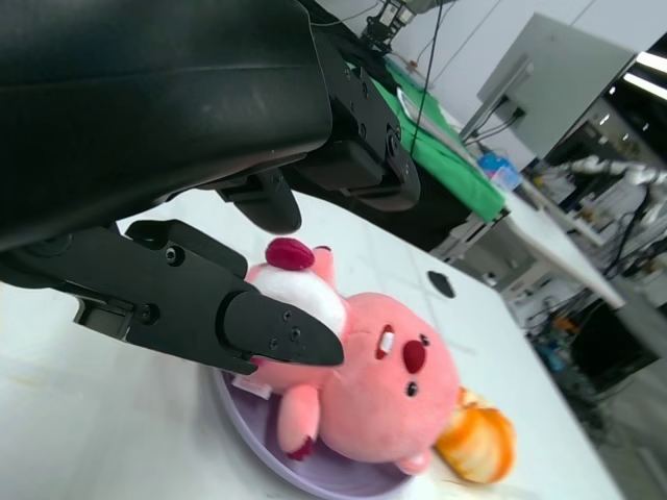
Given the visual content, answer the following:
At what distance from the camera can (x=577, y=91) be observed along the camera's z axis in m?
1.268

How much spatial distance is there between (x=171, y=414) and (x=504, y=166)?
1356 mm

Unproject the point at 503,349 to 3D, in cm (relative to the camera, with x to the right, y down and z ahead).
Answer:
(25.5, 15.4, 63.8)

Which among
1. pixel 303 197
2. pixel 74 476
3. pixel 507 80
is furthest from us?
pixel 507 80

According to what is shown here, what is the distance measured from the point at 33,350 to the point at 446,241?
36.88 inches

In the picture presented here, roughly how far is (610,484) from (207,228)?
0.590 meters

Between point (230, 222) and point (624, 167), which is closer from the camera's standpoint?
point (230, 222)

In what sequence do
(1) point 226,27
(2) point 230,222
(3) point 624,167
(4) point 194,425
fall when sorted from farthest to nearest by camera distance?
(3) point 624,167 → (2) point 230,222 → (4) point 194,425 → (1) point 226,27

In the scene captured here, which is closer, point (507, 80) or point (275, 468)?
point (275, 468)

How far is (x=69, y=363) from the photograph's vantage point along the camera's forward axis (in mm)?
244

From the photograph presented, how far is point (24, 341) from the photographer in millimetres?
238

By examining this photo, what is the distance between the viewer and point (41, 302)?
260mm

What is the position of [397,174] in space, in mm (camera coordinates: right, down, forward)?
(21, -27, 146)

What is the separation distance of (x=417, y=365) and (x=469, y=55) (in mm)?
2056

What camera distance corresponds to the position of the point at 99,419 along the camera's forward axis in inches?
9.12

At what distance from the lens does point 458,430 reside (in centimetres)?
36.6

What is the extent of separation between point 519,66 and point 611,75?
0.350 m

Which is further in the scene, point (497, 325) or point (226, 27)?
point (497, 325)

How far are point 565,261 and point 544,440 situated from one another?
82.4 cm

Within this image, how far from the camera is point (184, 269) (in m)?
0.099

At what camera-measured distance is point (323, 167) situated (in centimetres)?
12.9

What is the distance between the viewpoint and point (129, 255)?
0.086m

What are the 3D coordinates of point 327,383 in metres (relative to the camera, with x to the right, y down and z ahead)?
(-0.008, 0.087, 0.269)
